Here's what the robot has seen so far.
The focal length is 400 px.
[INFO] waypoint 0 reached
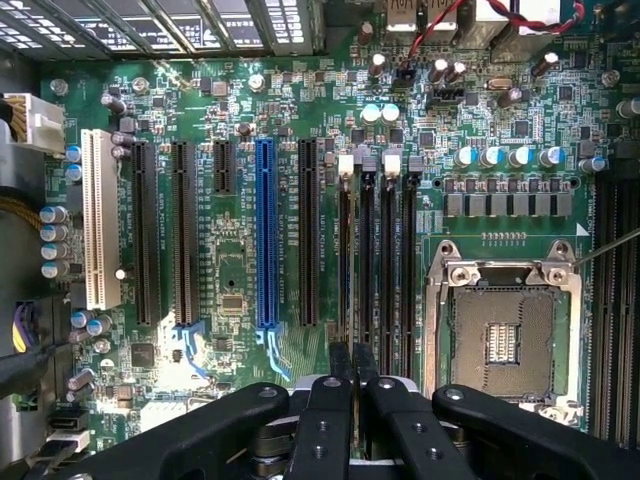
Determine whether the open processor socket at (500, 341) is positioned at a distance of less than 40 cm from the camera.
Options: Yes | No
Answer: Yes
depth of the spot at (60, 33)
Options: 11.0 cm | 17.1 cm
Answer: 17.1 cm
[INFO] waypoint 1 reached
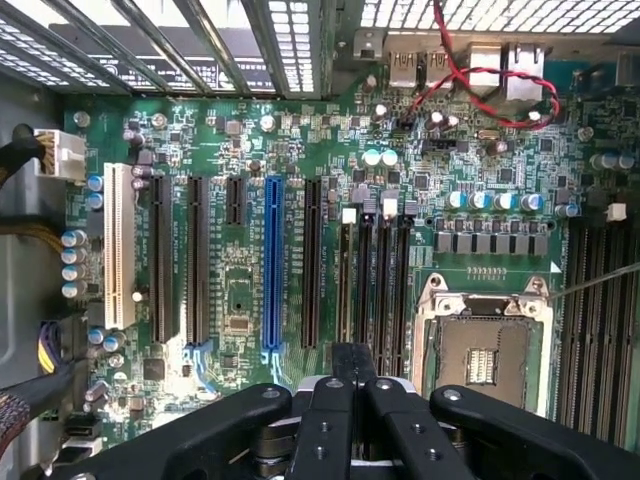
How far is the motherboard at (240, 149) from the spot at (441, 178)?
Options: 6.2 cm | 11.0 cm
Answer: 11.0 cm
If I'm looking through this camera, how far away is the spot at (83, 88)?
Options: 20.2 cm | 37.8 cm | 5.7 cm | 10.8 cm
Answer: 20.2 cm
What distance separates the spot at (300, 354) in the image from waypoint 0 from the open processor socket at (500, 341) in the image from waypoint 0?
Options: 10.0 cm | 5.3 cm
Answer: 10.0 cm
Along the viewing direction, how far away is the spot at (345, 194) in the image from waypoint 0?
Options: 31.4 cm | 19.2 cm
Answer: 19.2 cm
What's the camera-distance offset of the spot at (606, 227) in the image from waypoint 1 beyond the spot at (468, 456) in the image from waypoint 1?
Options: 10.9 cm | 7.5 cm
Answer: 10.9 cm
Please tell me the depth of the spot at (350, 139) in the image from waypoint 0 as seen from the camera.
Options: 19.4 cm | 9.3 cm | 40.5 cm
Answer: 19.4 cm
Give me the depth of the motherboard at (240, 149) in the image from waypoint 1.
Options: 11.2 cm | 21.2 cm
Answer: 21.2 cm
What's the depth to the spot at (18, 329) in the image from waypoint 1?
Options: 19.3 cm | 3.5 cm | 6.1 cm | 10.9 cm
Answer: 19.3 cm
